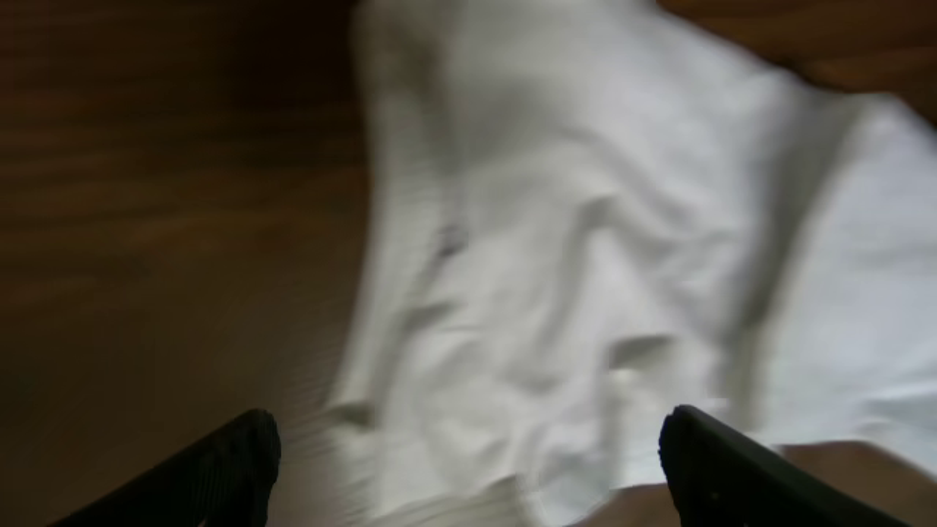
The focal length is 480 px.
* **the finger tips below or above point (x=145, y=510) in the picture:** above
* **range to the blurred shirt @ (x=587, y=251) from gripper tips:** 14.3 cm
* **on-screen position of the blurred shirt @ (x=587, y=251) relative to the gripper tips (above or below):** above
